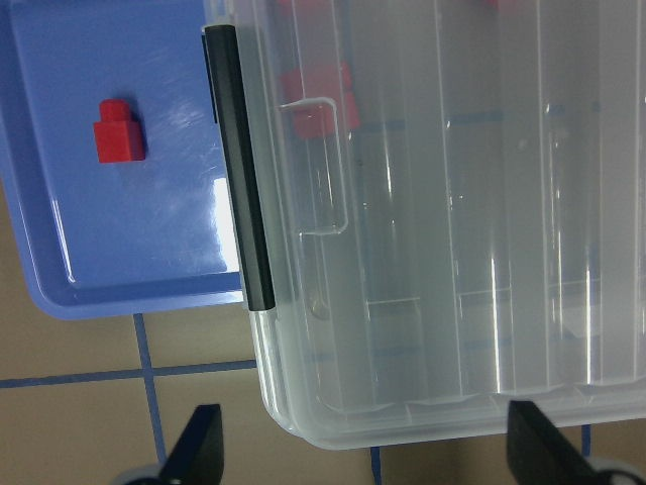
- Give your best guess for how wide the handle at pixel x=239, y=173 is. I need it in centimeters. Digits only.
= 1.7
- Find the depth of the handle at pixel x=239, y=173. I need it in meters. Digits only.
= 0.286
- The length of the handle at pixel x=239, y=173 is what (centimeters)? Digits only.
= 17.4
